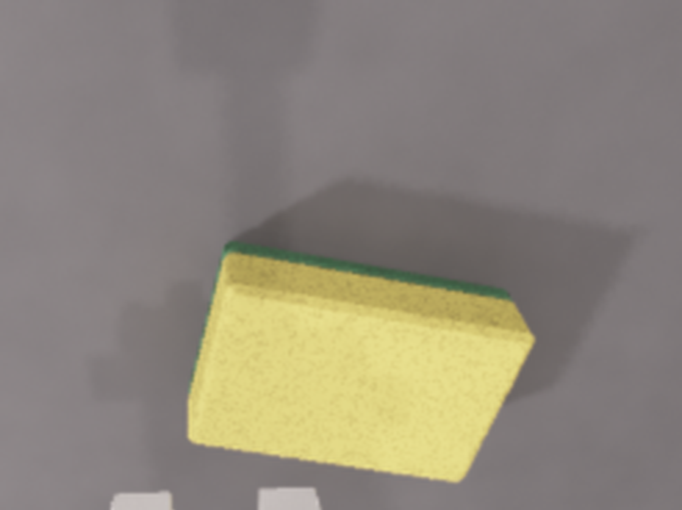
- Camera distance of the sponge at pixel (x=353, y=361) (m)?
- 0.239 m
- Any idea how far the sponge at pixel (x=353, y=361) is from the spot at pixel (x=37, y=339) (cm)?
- 9.6 cm
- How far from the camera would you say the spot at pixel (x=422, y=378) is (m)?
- 0.245 m
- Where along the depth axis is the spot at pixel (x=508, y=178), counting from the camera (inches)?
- 9.8 in
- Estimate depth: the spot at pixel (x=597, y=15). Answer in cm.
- 23.1 cm
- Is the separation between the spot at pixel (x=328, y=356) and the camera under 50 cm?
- yes
